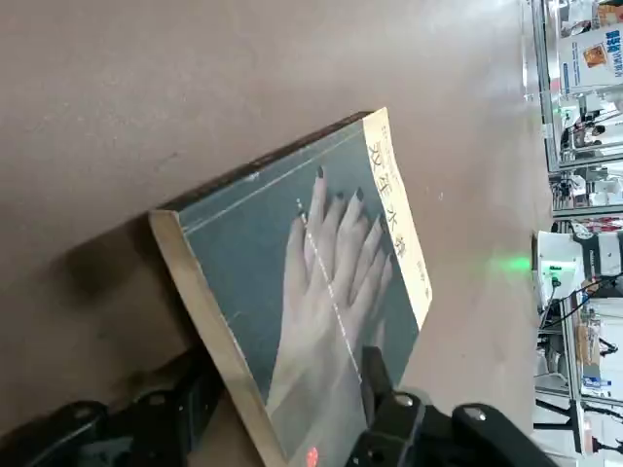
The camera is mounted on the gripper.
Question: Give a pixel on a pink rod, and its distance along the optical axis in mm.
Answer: I'd need a view that shows the pink rod, and this one doesn't.

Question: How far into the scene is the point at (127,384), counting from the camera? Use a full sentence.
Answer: From the viewpoint of this photo, the point at (127,384) is 132 mm away.

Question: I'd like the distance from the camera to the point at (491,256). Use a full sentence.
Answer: In camera coordinates, the point at (491,256) has a depth of 609 mm.

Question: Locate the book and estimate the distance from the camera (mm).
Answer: (311,282), 168 mm

